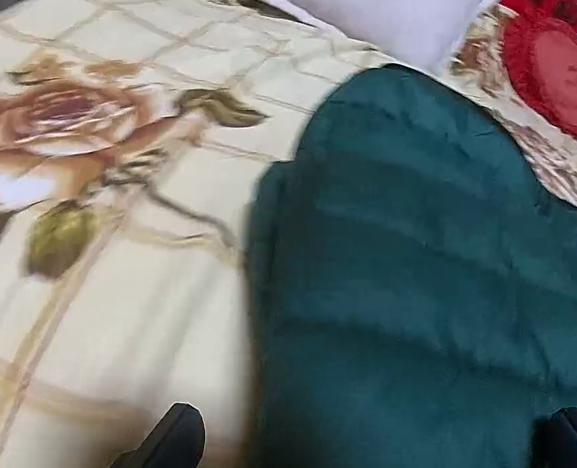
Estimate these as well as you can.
### Which one's nearer, the dark green quilted jacket at pixel (481, 330) or the spot at pixel (76, 90)?
The dark green quilted jacket at pixel (481, 330).

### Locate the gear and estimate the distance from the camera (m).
Not in view.

### Can you tell how far the spot at pixel (463, 316) is from the camera?
0.117 m.

